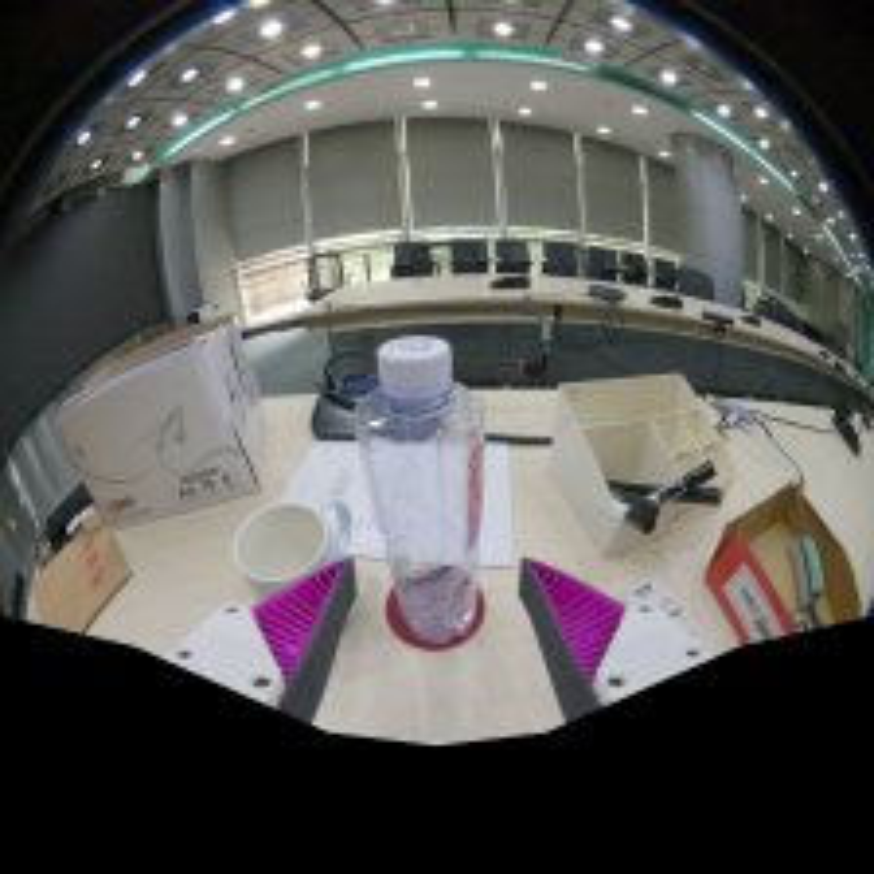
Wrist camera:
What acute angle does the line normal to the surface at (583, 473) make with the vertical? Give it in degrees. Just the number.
88
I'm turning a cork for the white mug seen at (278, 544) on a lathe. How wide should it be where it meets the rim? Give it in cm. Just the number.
7.8
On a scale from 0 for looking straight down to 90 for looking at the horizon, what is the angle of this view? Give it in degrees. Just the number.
57
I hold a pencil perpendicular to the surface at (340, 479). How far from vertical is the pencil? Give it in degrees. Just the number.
1
